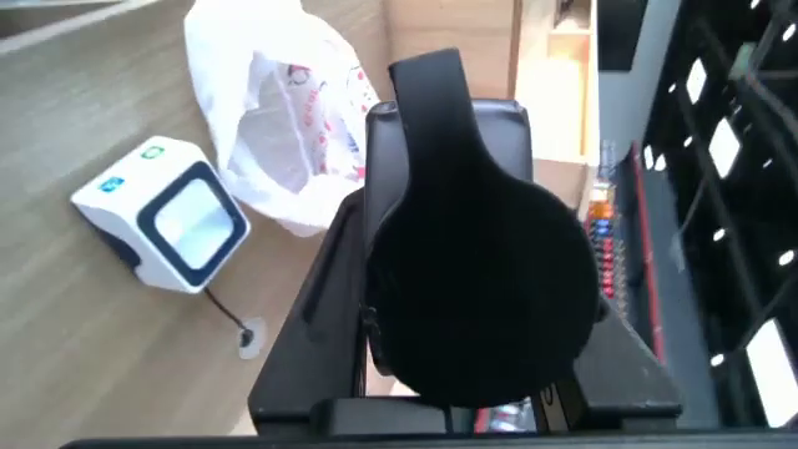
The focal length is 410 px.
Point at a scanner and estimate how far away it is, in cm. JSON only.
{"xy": [168, 227], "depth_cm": 34.4}
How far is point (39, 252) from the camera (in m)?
0.306
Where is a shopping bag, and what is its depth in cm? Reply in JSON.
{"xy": [289, 139], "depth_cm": 58.2}
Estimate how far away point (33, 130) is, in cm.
28.5
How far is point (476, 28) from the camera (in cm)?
76.6
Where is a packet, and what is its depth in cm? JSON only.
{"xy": [331, 119], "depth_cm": 53.3}
